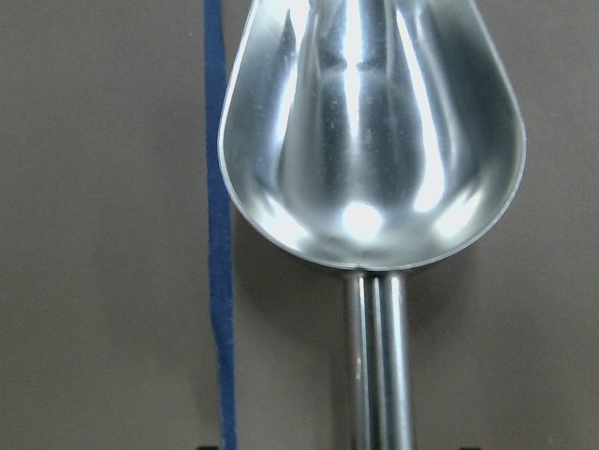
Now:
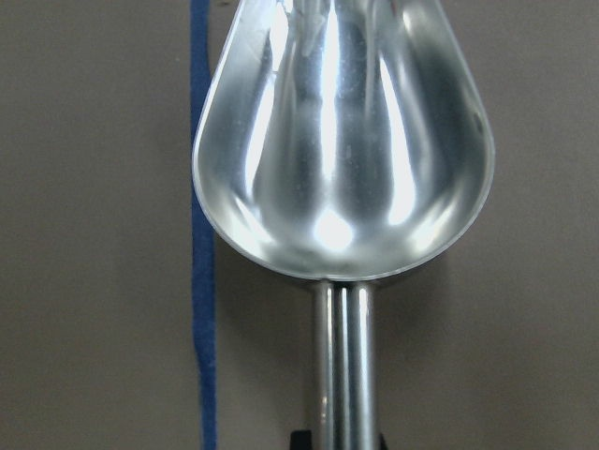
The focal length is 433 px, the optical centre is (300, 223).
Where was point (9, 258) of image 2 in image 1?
[24, 237]
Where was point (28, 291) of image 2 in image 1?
[43, 269]
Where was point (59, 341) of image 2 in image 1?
[75, 320]
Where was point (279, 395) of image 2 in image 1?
[298, 372]
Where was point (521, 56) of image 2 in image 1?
[544, 28]
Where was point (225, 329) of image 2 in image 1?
[243, 307]
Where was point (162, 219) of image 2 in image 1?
[177, 197]
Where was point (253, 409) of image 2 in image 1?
[272, 386]
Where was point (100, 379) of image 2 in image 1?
[117, 357]
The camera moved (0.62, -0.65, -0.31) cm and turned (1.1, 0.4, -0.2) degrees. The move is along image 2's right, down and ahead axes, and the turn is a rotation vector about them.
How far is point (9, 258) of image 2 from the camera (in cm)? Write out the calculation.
In image 1: (24, 237)
Lens distortion: small
With the camera's turn undone = (24, 237) rotated by (-1.1, -0.4, 0.2) degrees = (19, 244)
Shift in y = 244 - 258 = -14 px
Pixels from centre = 244 - 223 = 21 px
Depth = (focal length * move down - pixels from centre * move ahead) / shift = (433 * (-0.65) - 21 * (-0.31)) / (-14) = (-281.45 - (-6.51)) / (-14) = -274.94 / (-14) = 19.6 cm
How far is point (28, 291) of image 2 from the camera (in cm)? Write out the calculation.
In image 1: (43, 269)
Lens distortion: small
With the camera's turn undone = (43, 269) rotated by (-1.1, -0.4, 0.2) degrees = (38, 277)
Shift in y = 277 - 291 = -14 px
Pixels from centre = 277 - 223 = 54 px
Depth = (focal length * move down - pixels from centre * move ahead) / shift = (433 * (-0.65) - 54 * (-0.31)) / (-14) = (-281.45 - (-16.74)) / (-14) = -264.71 / (-14) = 18.9 cm
